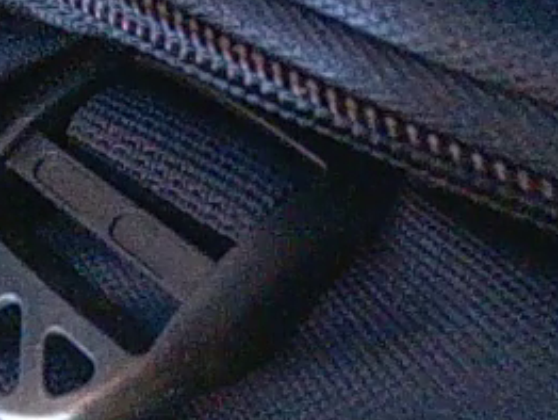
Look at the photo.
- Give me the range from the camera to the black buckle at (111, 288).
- roughly 7 centimetres
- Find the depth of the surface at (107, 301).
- roughly 7 centimetres
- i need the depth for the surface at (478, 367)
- roughly 7 centimetres
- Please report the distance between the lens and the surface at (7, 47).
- roughly 8 centimetres
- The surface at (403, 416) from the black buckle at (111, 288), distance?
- roughly 3 centimetres
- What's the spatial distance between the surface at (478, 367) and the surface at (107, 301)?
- roughly 3 centimetres
